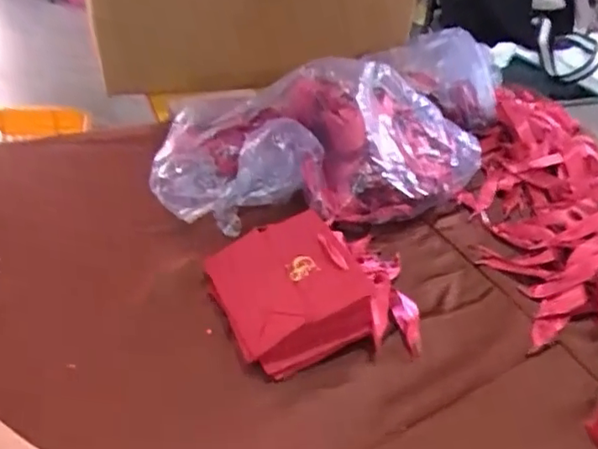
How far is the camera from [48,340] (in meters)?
0.717

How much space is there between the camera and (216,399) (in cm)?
59.1

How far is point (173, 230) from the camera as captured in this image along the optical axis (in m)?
0.727

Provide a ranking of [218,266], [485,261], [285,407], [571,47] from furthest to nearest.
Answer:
[571,47], [485,261], [218,266], [285,407]

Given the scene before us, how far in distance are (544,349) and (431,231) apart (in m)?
0.211

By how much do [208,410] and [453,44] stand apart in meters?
0.885

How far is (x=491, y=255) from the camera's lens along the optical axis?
74.6 centimetres

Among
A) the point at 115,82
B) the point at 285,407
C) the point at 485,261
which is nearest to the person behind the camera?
the point at 285,407

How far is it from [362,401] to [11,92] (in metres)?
1.911

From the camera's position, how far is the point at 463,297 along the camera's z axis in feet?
2.322

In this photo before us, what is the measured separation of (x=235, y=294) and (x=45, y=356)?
0.828 ft

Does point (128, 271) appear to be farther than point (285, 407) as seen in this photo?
Yes

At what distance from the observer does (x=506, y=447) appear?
1.855ft

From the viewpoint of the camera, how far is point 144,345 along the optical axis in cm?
68.4

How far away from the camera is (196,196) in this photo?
2.388ft

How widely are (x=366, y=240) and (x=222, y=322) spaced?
0.226 meters

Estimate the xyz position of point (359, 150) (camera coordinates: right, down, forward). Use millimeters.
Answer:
(75, -93, 752)

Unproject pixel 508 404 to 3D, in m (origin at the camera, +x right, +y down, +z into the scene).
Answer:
(0.210, 0.179, 0.602)

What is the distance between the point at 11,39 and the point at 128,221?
1.500 metres

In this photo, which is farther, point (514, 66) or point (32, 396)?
point (514, 66)

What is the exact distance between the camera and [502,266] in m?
0.739

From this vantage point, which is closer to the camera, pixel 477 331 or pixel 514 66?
pixel 477 331

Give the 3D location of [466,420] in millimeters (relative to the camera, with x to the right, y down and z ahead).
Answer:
(162, 190, 583)
